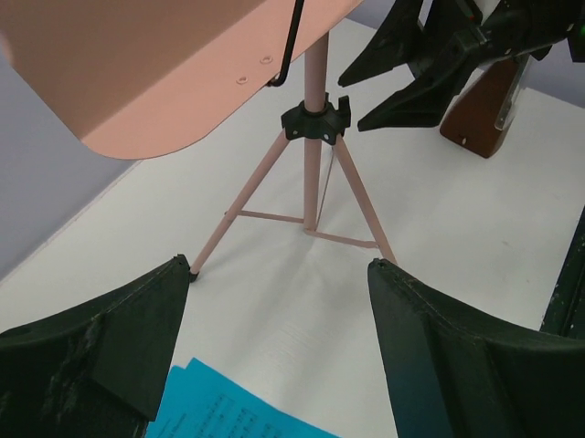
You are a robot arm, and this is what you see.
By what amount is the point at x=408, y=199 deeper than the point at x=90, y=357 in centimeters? 53.9
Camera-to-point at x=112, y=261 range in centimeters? 57.0
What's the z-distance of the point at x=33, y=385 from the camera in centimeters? 6.1
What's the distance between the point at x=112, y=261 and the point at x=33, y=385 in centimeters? 56.7
